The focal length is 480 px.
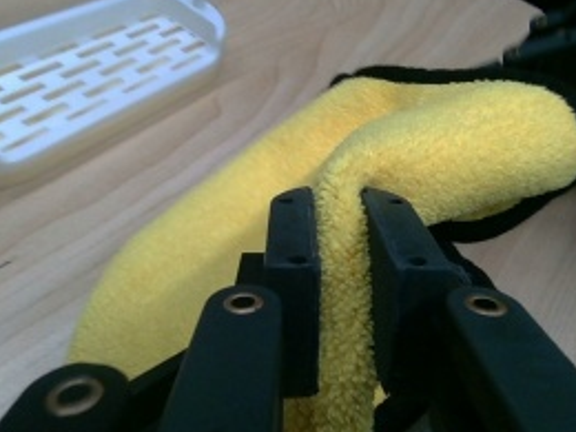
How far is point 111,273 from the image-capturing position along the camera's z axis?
0.562 ft

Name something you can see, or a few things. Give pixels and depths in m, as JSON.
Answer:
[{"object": "rack", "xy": [43, 78], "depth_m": 0.233}, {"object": "yellow cloth", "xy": [441, 136], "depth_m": 0.118}]

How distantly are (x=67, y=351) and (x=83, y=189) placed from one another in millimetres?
74

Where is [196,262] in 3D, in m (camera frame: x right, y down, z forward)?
(-0.032, 0.016, 0.169)

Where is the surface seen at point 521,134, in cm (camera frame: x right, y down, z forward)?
(6.1, -2.1, 12.4)

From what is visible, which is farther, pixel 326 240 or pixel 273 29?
pixel 273 29

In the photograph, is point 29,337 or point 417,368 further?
point 29,337

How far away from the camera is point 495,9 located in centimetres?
41.0

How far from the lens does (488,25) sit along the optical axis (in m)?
0.390

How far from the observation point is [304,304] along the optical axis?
78 mm

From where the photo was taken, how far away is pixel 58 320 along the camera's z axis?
178 millimetres

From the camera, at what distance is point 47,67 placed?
0.238 m

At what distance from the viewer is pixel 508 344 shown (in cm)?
6.1

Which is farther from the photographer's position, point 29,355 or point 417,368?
point 29,355

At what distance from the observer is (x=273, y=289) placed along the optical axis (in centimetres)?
7.8

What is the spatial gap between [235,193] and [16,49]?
144 mm

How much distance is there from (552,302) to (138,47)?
253 mm

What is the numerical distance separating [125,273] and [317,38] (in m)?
0.225
